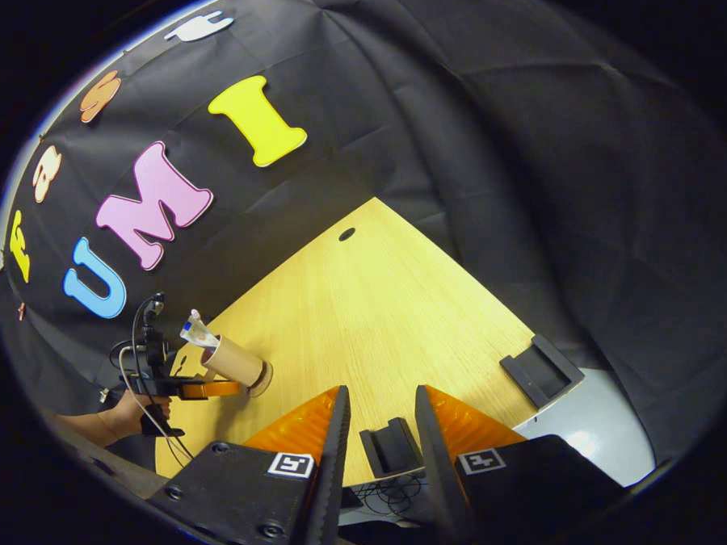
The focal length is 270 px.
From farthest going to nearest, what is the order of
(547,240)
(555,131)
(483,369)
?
(547,240) > (555,131) > (483,369)

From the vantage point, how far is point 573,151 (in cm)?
26.5

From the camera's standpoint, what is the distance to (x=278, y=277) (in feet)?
2.441

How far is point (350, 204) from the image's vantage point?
2.525 feet

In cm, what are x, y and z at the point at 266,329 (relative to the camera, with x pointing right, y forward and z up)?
(-22.2, 55.3, -14.5)

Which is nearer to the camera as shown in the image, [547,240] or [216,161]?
[547,240]

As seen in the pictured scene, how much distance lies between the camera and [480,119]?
1.363ft

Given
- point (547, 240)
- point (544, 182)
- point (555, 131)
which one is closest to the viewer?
point (555, 131)

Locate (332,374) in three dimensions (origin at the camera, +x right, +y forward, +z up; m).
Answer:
(-0.043, 0.325, -0.156)

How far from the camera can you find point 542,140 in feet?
1.017

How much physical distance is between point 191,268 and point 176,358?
0.577m

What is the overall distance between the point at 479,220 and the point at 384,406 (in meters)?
0.564

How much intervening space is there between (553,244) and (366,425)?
0.533m

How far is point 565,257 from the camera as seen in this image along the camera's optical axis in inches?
17.13

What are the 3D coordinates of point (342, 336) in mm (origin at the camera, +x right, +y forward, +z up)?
(-32, 374, -108)

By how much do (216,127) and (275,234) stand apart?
1.373 ft

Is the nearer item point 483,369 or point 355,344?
point 483,369

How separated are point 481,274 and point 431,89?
1.945 ft

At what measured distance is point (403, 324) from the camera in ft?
1.023

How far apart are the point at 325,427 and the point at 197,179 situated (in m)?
0.759

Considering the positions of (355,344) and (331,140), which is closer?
(355,344)

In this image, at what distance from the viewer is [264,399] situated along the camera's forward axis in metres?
0.373

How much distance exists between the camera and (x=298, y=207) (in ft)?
2.393
